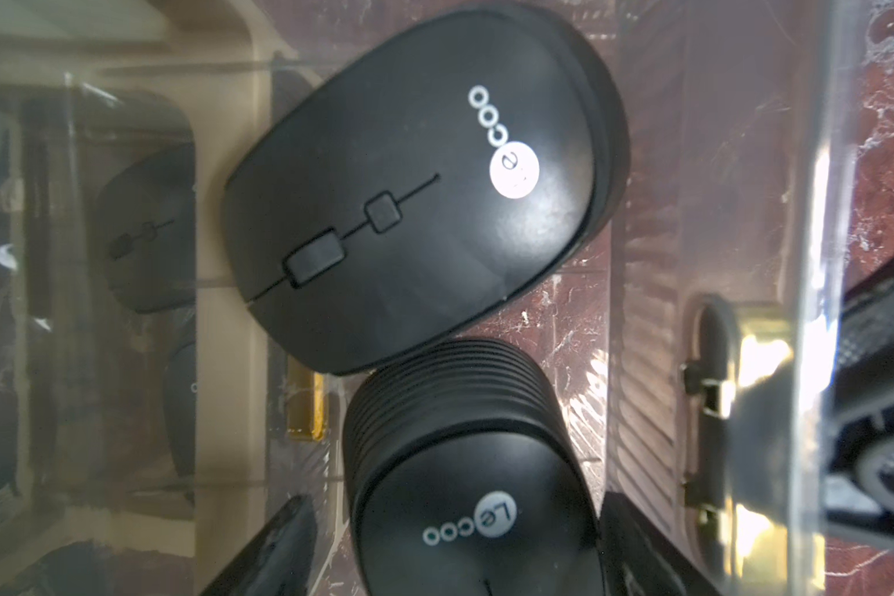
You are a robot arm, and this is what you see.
Query: Vertical misalignment, gripper frame, to the dark grey oval computer mouse seen at [440, 176]: how much and which way in m?
Result: up by 0.072
Query: Tell me how much farther the gripper must advance to line up with the dark grey oval computer mouse seen at [440, 176]. (Unit: m)
Result: 0.017
Query: how much do we shift the wrist sideways to center the fingers on the dark grey oval computer mouse seen at [440, 176]
(Unit: m)
Result: left by 0.003
